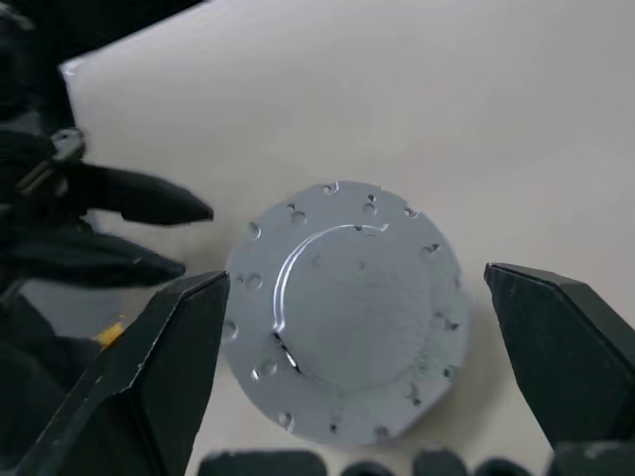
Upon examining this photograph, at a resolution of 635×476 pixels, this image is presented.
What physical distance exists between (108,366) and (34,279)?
0.14m

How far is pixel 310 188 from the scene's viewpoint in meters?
0.14

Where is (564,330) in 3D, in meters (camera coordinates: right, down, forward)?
(0.046, 0.017, 0.071)

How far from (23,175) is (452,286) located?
0.588 ft

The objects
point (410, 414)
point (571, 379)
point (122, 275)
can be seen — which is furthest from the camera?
point (122, 275)

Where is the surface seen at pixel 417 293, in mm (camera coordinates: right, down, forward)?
(33, 18, 124)

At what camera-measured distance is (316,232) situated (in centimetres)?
12.9

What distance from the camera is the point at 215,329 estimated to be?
3.54 inches

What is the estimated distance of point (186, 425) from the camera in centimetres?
7.0

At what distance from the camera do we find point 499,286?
9.6 cm

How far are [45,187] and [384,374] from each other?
6.45 inches

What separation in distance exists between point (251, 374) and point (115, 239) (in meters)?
0.09

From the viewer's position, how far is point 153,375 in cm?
6.0

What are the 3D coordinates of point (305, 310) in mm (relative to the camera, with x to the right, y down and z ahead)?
(-2, 23, 122)

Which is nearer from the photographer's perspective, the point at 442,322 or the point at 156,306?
the point at 156,306

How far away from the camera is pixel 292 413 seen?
118 mm

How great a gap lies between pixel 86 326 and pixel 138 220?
0.241 ft

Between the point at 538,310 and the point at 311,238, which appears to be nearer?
the point at 538,310

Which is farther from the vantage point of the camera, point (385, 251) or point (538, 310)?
point (385, 251)

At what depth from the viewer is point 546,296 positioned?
0.254ft

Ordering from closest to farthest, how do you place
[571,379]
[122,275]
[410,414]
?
[571,379] → [410,414] → [122,275]

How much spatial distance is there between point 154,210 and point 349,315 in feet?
0.43

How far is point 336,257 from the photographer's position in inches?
4.94
